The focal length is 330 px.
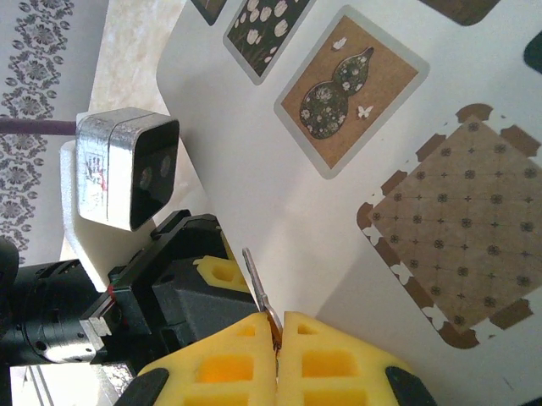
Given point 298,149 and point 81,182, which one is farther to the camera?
point 81,182

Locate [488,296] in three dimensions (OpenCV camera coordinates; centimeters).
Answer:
(4.2, 1.7, 6.3)

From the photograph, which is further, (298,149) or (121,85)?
(121,85)

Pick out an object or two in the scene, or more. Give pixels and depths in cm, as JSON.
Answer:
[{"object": "key", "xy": [257, 283], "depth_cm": 10.9}]

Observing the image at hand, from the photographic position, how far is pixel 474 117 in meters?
0.07

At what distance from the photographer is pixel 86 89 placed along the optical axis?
1.980 feet

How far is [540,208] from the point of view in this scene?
2.30 inches

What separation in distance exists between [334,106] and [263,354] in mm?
66

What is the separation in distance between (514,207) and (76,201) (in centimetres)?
13.8

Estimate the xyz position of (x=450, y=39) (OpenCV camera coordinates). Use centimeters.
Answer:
(4.0, -3.7, 7.3)

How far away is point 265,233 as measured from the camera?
109mm

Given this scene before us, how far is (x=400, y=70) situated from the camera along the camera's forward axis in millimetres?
80

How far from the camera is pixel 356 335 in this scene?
8.1 centimetres

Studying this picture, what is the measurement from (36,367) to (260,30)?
708 millimetres

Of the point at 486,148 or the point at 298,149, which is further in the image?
the point at 298,149

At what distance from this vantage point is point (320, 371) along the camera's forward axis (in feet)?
0.24

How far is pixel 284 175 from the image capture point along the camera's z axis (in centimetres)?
10.4
